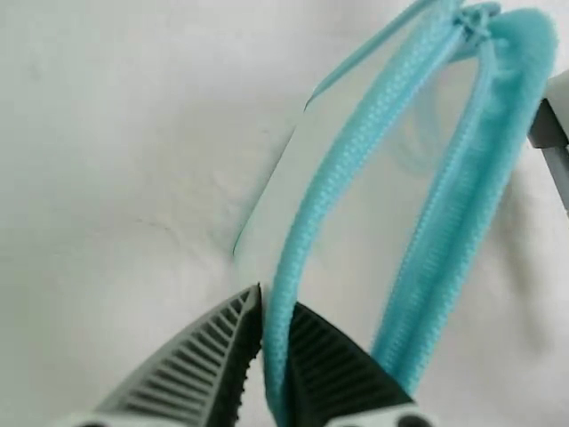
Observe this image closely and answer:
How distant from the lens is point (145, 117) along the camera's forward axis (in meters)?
0.318

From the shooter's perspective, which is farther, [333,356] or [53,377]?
[53,377]

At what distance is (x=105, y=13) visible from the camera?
33.4 centimetres

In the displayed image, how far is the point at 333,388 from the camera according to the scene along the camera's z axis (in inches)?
3.57

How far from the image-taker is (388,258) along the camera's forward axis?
10.95 inches

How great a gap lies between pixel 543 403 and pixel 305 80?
28.6cm

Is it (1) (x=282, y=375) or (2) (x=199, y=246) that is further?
(2) (x=199, y=246)

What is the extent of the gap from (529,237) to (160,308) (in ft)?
0.888

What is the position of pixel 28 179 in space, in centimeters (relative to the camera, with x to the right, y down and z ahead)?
(-20.3, -2.8, 31.9)

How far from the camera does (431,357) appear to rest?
11.20 inches

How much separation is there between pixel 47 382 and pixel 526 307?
35.0 centimetres

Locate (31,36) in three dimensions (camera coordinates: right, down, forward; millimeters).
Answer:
(-213, -150, 338)

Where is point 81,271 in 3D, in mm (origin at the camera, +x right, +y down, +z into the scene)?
(-154, 44, 306)

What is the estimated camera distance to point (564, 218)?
28.3 cm

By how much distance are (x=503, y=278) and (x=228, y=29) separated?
279 millimetres

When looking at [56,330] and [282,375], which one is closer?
[282,375]

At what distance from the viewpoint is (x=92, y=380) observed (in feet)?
0.970

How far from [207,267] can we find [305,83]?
159 mm

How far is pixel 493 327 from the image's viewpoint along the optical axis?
28.2 cm

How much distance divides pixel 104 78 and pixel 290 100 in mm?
152

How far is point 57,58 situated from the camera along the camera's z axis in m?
0.332
